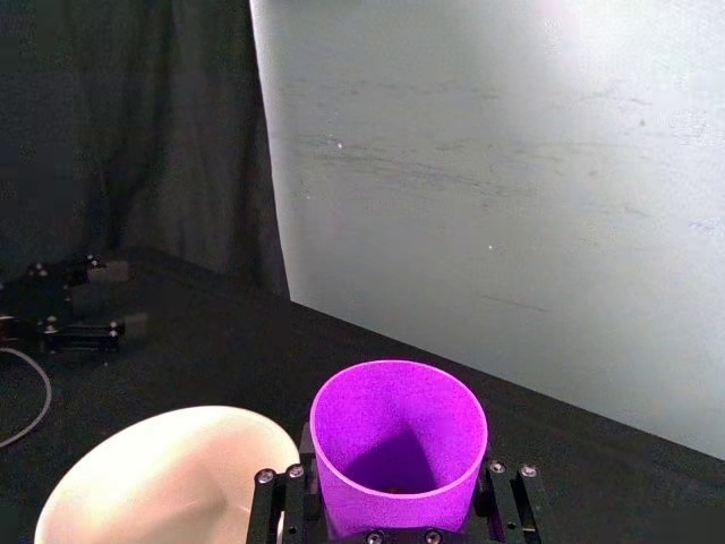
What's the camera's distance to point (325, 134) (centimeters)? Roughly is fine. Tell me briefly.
Point (325, 134) lies at roughly 87 cm from the camera.
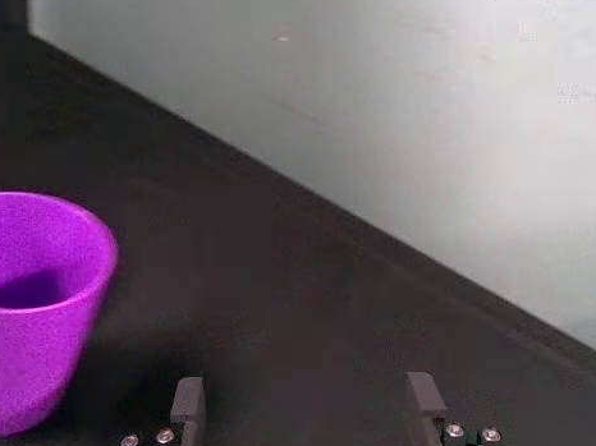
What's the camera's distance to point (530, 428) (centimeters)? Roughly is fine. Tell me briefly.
Point (530, 428) lies at roughly 33 cm from the camera.
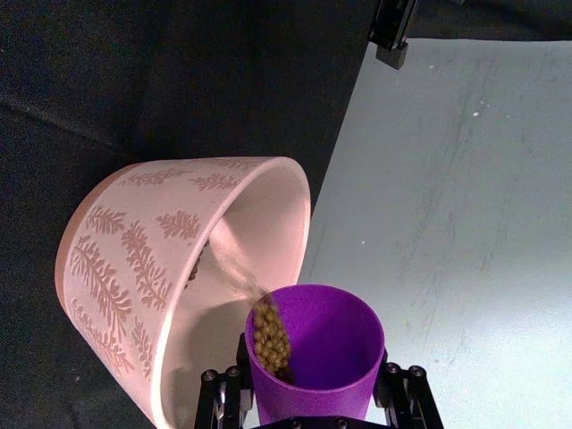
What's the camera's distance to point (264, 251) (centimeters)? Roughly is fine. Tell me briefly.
Point (264, 251) lies at roughly 23 cm from the camera.
